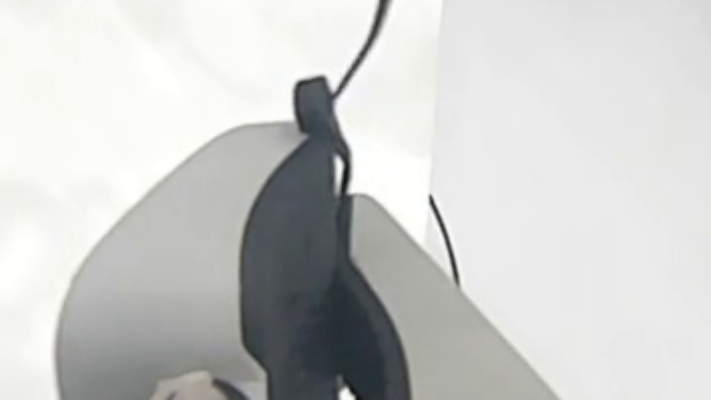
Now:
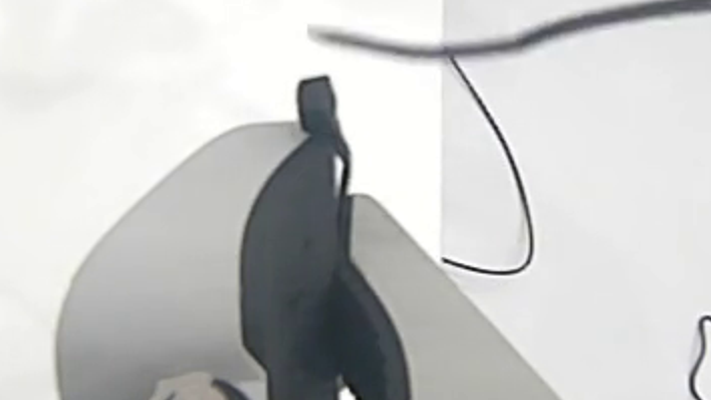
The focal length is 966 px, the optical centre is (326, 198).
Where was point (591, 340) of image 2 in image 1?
out of view
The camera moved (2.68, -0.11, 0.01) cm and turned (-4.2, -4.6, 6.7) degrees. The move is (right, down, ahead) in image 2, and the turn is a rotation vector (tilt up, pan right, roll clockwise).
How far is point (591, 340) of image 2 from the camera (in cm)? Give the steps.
Same point in image 1: out of view, so can't triangulate
Estimated depth ~ 168.5 cm
